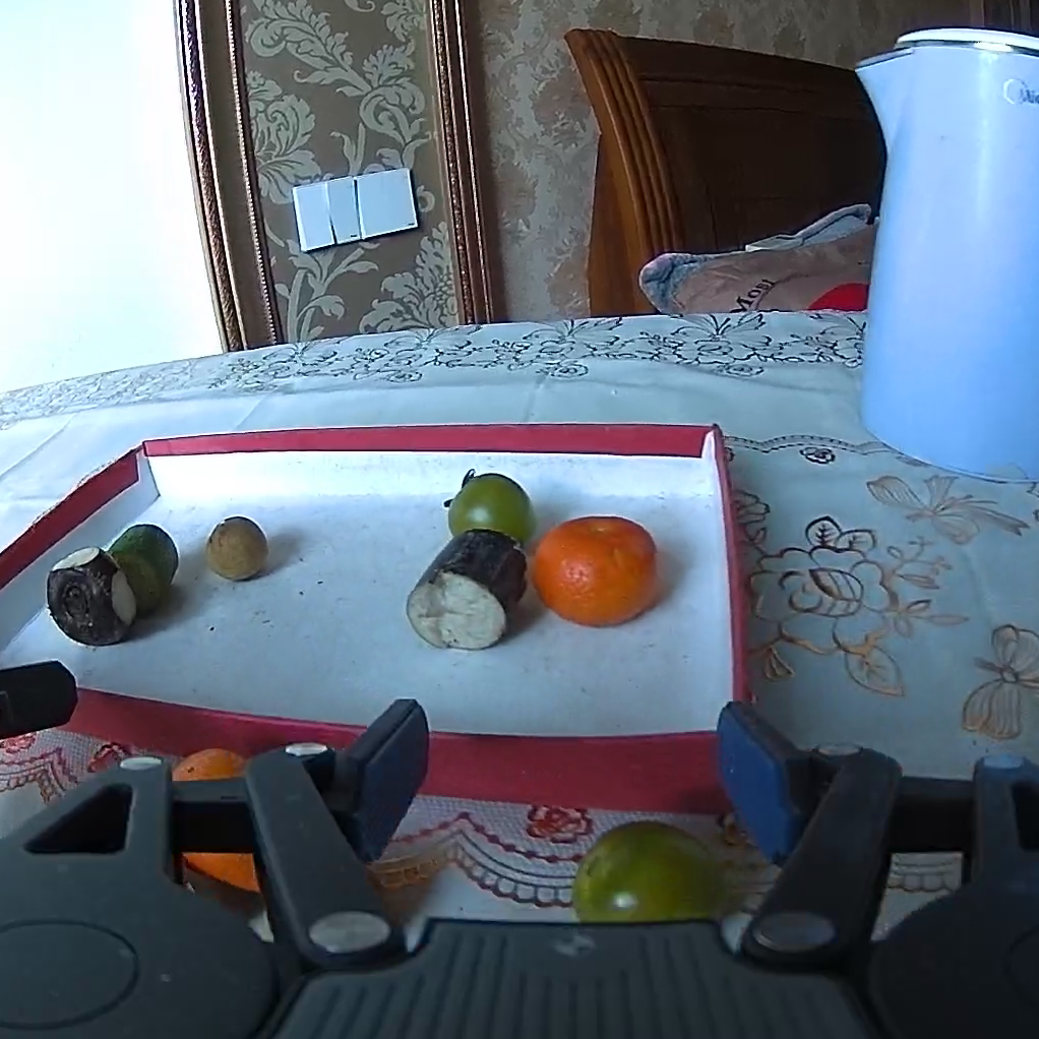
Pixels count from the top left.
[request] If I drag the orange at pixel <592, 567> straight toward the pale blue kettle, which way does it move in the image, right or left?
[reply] right
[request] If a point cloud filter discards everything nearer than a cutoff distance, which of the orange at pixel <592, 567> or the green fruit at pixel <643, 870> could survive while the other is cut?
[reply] the orange
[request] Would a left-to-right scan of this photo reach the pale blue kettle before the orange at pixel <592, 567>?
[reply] no
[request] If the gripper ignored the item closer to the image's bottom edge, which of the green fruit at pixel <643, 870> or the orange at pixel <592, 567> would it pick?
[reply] the orange
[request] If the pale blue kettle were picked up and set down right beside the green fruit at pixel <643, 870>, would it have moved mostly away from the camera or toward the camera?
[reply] toward the camera
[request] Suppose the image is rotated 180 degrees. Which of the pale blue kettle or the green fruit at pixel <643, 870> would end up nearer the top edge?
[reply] the green fruit
